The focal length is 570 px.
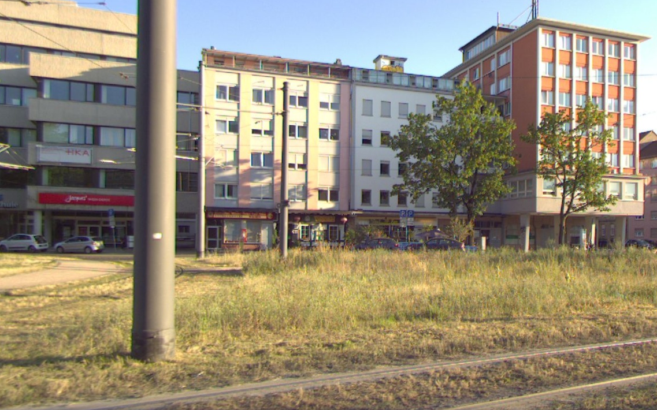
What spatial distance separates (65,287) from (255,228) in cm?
4051

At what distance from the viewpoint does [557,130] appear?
169ft

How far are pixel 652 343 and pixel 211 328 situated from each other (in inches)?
244

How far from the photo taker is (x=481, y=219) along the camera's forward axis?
216 feet

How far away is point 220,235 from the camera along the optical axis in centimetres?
5481

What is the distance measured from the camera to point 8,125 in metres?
60.7

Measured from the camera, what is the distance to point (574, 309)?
10253 millimetres

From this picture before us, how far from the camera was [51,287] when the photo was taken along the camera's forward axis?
14.5 m

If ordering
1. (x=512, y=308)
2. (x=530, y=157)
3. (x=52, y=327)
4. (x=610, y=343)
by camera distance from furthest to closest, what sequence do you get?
(x=530, y=157)
(x=512, y=308)
(x=52, y=327)
(x=610, y=343)

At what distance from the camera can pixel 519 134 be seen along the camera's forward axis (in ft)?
173

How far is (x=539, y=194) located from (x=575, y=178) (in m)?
7.77

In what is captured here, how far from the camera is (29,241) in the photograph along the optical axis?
50983 mm

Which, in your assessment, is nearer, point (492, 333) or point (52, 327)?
point (492, 333)

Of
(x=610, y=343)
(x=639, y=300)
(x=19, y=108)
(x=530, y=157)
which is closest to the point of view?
(x=610, y=343)

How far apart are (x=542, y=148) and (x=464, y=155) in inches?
372

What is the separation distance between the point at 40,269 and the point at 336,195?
38748mm

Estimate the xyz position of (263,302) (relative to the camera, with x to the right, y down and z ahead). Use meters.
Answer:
(-1.02, 1.52, 9.40)

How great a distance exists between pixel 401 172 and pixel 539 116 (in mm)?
15178

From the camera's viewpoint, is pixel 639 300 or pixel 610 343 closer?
pixel 610 343

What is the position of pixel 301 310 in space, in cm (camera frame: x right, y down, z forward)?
(-42, 172, 970)

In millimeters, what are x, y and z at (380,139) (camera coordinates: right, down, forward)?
(5876, -6908, 62442)

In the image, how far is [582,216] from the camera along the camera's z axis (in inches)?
2355

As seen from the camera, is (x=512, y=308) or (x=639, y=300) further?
(x=639, y=300)
